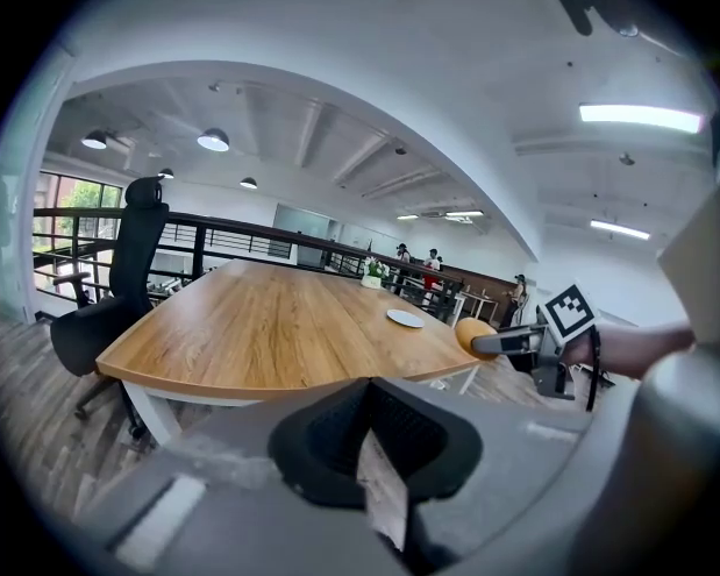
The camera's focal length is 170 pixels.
(1) whats closer to the camera the surface at [251, 356] or the surface at [301, 168]
Solution: the surface at [251, 356]
(2) The surface at [351, 198] or the surface at [511, 177]: which one is nearer the camera?
Solution: the surface at [511, 177]
(3) In this image, is the surface at [254, 350] over 0.2 metres away from the camera? Answer yes or no.
Solution: yes
(4) Determine whether the surface at [489, 154] is positioned at a distance of less than 1.3 metres from the camera. Answer yes or no.
Solution: no
(5) Give the depth of the surface at [272, 158] relative to the camera. No need to be exact.
Solution: 4.8 metres
